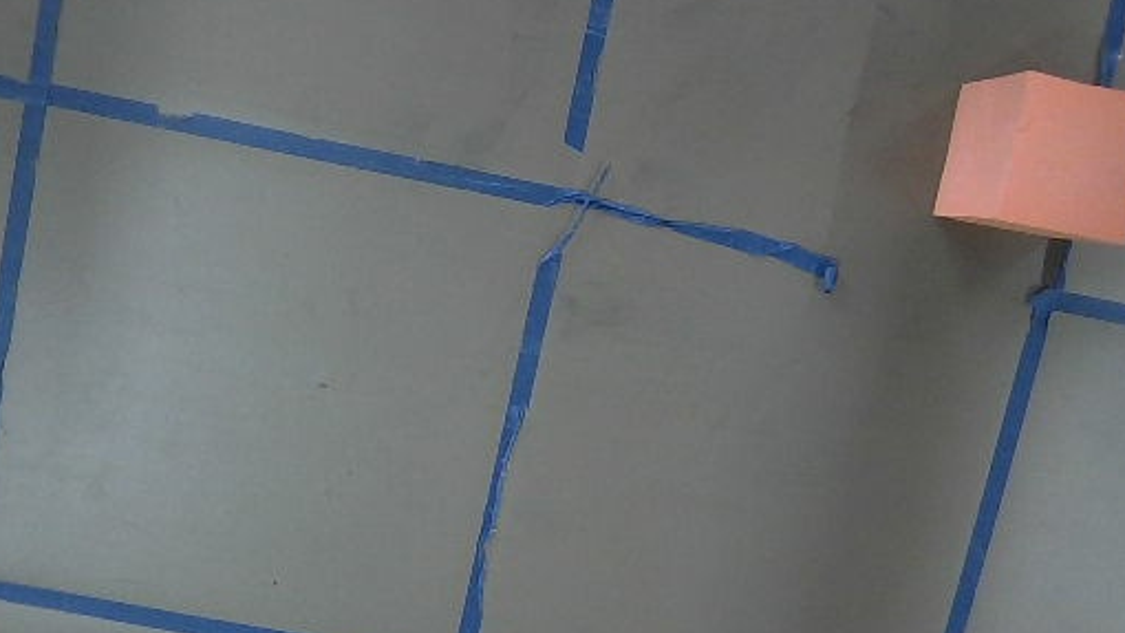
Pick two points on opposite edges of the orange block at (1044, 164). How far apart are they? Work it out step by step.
Real span ≈ 6.3 cm
Edges: (1031, 232), (1061, 80)
Apparent span = √((1061 - 1031)² + (232 - 80)²) = 155 px
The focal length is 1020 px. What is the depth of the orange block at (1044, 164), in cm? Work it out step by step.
Distance from the camera = focal length × real span / apparent span = 1020 × 6.3 / 155 = 41.5 cm
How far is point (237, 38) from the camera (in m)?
0.466
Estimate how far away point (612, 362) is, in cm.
48.8
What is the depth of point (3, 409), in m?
0.480
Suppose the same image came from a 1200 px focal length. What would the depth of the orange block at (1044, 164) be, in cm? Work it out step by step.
Distance from the camera = focal length × real span / apparent span = 1200 × 6.3 / 155 = 48.8 cm
